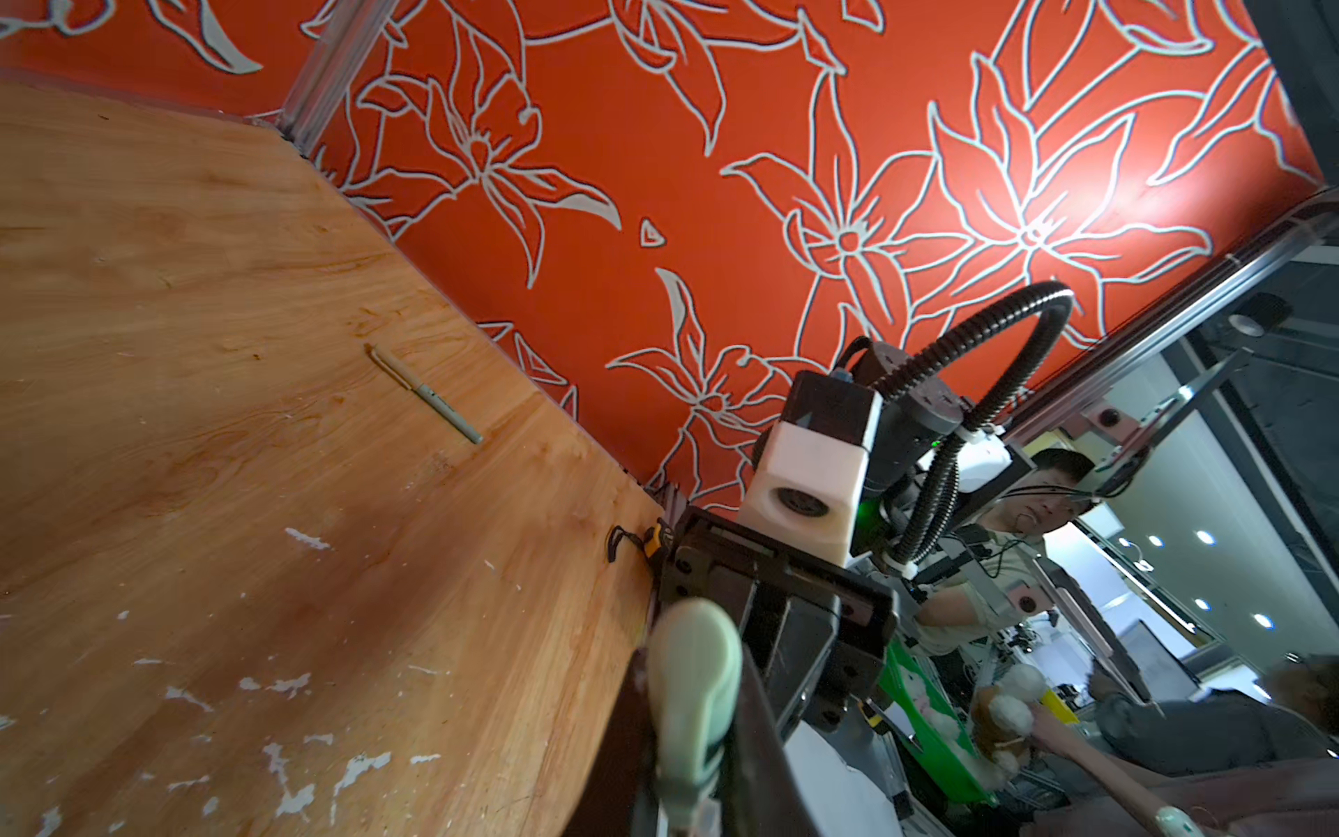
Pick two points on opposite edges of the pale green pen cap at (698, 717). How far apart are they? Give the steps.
True size ≈ 1.2 cm
Opposite edges: (652, 717), (733, 717)
Size in the image = 733 − 652 = 81 px
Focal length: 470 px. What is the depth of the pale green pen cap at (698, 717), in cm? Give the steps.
Depth = focal length × true size / size in the image = 470 × 1.2 / 81 = 7.0 cm
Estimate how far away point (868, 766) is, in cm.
70.7
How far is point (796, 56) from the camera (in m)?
0.600
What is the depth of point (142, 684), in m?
0.230
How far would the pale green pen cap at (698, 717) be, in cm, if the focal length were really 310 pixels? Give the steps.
Depth = focal length × true size / size in the image = 310 × 1.2 / 81 = 4.6 cm
